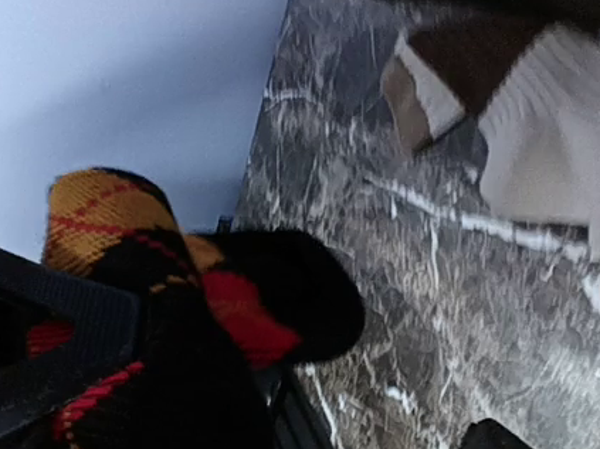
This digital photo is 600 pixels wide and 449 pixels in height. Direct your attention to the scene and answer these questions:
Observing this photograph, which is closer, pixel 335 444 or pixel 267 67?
pixel 335 444

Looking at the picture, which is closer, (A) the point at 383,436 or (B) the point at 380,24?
(A) the point at 383,436

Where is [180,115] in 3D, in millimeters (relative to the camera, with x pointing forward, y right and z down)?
(591, -150, -138)

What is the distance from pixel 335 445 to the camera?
333 mm

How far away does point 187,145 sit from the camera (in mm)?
611

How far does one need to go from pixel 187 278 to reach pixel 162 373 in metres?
0.020

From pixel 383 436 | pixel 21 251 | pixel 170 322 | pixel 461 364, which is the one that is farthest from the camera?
pixel 21 251

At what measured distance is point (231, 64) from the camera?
22.96 inches

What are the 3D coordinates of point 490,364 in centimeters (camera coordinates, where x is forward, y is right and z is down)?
(21.9, 9.3, 6.8)

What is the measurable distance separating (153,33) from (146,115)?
104 millimetres

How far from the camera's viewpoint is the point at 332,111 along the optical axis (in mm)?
399

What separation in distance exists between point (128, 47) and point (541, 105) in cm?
49.1

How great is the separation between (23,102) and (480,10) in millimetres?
520

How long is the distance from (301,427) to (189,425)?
0.327 m

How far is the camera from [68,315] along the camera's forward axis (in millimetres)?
92

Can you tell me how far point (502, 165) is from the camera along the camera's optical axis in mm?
201

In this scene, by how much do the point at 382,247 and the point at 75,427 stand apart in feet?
0.833

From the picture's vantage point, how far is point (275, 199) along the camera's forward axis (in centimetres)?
49.3

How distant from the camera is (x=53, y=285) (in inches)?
3.74

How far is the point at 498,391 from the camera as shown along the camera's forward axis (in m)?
0.210

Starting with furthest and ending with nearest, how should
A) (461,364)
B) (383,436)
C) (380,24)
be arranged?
(380,24) → (383,436) → (461,364)

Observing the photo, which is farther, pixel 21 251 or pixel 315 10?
pixel 21 251

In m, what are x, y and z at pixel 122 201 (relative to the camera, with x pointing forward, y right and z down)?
(0.102, -0.039, -0.005)
